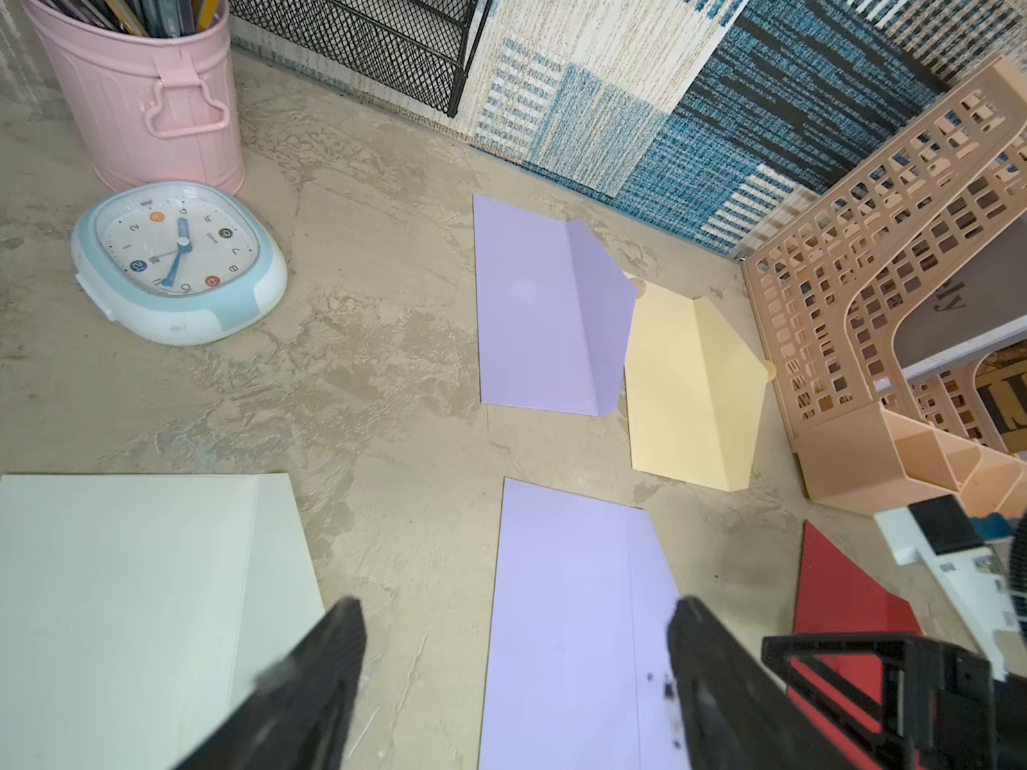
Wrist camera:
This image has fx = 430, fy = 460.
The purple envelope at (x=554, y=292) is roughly 0.15m across.
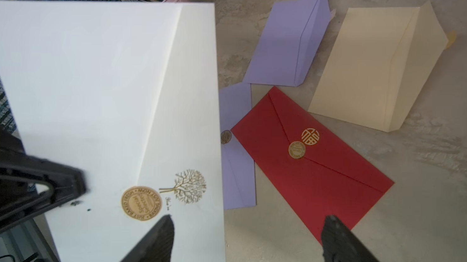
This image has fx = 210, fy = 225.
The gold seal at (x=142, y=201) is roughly 0.03m across.
